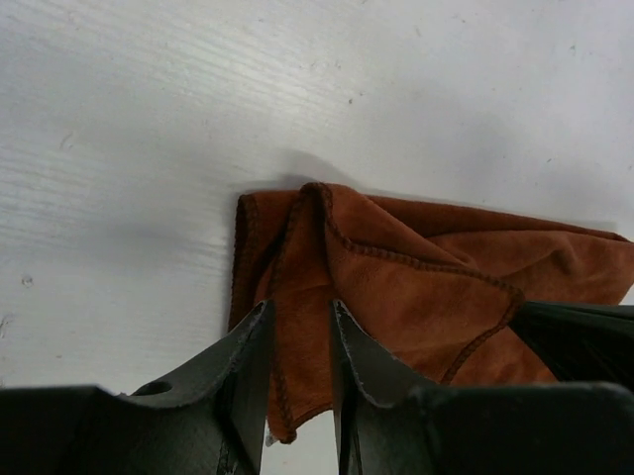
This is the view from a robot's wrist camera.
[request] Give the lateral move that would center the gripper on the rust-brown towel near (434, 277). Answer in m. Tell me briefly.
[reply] 0.07 m to the right, more or less.
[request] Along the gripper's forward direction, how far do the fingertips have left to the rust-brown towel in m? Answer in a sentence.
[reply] The rust-brown towel is 0.04 m ahead.
